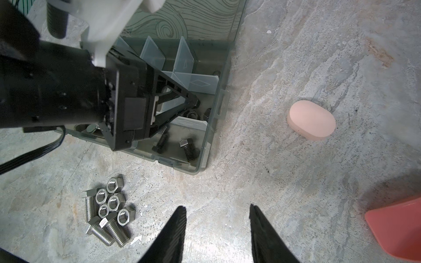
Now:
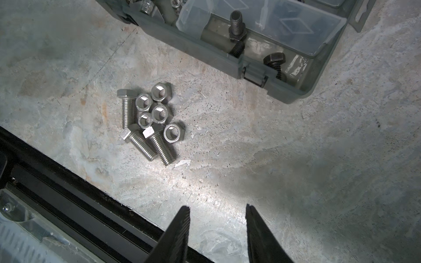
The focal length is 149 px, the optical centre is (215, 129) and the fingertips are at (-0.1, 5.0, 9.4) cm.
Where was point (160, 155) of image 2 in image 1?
[115, 238]
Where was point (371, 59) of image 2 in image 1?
[252, 124]
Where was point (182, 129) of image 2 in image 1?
[132, 210]
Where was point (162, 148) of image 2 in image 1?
[117, 232]
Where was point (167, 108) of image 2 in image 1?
[119, 196]
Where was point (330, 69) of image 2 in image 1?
[227, 137]
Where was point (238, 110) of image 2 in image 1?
[171, 183]
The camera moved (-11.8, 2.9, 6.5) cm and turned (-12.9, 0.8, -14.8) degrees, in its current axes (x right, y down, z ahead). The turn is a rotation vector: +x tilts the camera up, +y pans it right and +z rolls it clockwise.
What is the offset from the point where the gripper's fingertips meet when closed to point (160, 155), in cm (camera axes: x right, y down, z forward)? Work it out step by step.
Match in image 1: (115, 238)
Lens distortion: small
Corrected for the turn = (115, 238) rotated by (12.9, -0.8, 14.8) degrees = (105, 169)
Parallax in x = 105 − 160 = -55 px
Pixels from centre = 105 − 215 = -110 px
Depth = (focal length × move right − pixels from centre × move ahead) ÷ parallax = (149 × (-11.8) − (-110) × 6.5) ÷ (-55) = (-1758.2 − (-715)) ÷ (-55) = -1043.2 ÷ (-55) = 19.0 cm
Right of the camera ≈ -7.1 cm
Down from the camera ≈ 3.1 cm
From the fingertips = (right, down, depth) − fingertips = (-7.1, 3.1, 19.0) − (-0.1, 5.0, 9.4) = (-7.0, -1.9, 9.6) cm
Would closing now pinch that exact spot? no
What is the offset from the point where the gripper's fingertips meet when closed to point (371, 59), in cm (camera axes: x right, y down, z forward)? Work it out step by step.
Match in image 1: (252, 124)
Lens distortion: small
Corrected for the turn = (252, 124) rotated by (12.9, -0.8, 14.8) degrees = (255, 100)
Parallax in x = 255 − 371 = -116 px
Pixels from centre = 255 − 215 = 40 px
Depth = (focal length × move right − pixels from centre × move ahead) ÷ parallax = (149 × (-11.8) − 40 × 6.5) ÷ (-116) = (-1758.2 − 260) ÷ (-116) = -2018.2 ÷ (-116) = 17.4 cm
Right of the camera ≈ 18.2 cm
Down from the camera ≈ -7.6 cm
From the fingertips = (right, down, depth) − fingertips = (18.2, -7.6, 17.4) − (-0.1, 5.0, 9.4) = (18.3, -12.6, 8.0) cm
Would closing now pinch that exact spot? no
